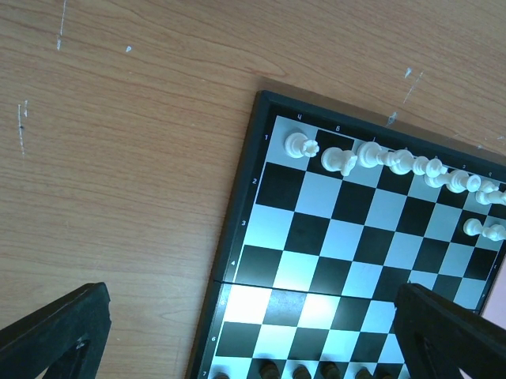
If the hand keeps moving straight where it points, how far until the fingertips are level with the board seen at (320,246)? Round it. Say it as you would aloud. thirteen centimetres
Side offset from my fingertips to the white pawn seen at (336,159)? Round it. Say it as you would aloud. six centimetres to the right
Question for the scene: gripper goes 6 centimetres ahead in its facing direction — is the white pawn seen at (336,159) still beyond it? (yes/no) yes
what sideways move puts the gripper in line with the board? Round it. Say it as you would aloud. five centimetres to the right
